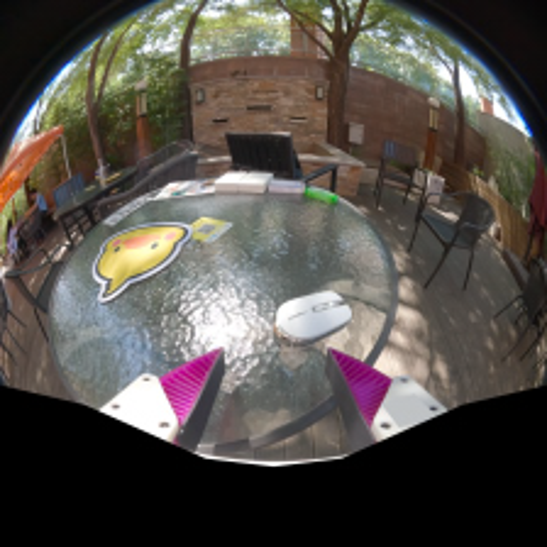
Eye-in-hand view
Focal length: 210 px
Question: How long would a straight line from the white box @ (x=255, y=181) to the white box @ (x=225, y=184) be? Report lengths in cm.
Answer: roughly 8.5 cm

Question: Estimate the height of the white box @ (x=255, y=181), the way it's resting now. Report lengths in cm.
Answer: roughly 3.2 cm

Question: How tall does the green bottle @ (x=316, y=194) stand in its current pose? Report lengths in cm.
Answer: roughly 2.1 cm

